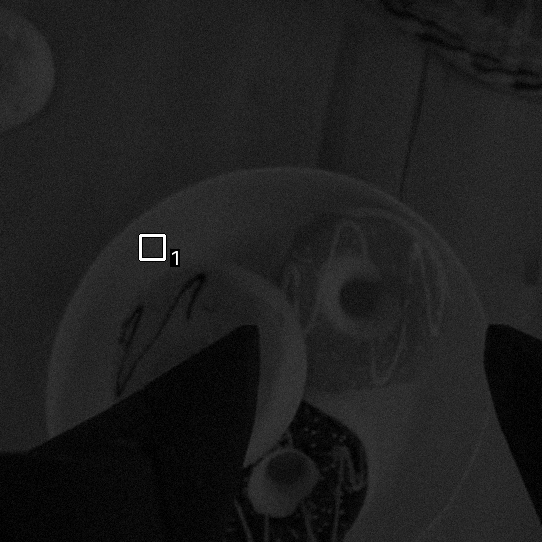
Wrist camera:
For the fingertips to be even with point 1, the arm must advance 0.099 m.
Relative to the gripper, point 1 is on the left.
